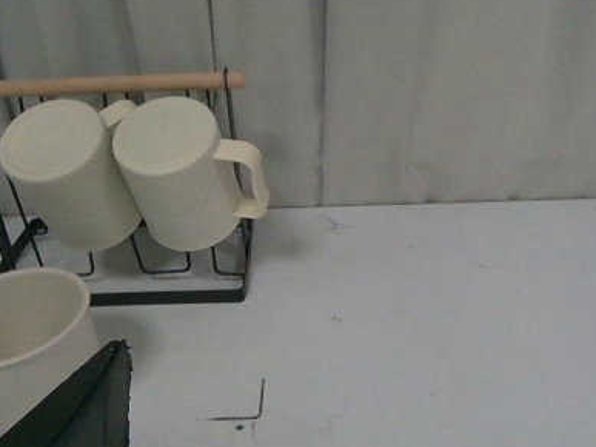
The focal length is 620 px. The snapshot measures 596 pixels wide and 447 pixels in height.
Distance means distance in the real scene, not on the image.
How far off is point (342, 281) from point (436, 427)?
167 mm

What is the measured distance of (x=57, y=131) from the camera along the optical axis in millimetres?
434

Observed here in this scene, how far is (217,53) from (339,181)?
0.183 m

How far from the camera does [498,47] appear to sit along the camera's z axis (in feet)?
1.744

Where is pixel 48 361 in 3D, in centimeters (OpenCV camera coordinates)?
(-14.4, 7.9, 35.6)

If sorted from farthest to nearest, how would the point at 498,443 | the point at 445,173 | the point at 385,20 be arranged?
the point at 445,173, the point at 385,20, the point at 498,443

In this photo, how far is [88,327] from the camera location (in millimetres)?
387

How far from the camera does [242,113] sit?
22.49 inches

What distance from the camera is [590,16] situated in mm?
514

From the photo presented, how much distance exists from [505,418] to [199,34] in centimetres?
37.7

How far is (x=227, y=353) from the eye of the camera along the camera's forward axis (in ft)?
1.548

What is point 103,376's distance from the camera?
89 mm

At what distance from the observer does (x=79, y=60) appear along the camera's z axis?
1.725 feet

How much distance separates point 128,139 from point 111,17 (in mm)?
143

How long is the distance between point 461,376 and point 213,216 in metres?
0.217

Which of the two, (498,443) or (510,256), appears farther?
(510,256)

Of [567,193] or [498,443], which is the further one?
[567,193]

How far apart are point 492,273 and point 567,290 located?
0.064 metres

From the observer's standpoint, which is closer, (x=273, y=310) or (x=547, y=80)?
(x=273, y=310)

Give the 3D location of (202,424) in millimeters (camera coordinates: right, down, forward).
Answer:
(-64, 135, 415)

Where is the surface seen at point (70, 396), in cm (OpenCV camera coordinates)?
(-3.1, 2.4, 8.4)

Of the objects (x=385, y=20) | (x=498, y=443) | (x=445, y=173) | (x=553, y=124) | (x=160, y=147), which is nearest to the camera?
(x=498, y=443)

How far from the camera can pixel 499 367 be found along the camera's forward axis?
44.9 centimetres
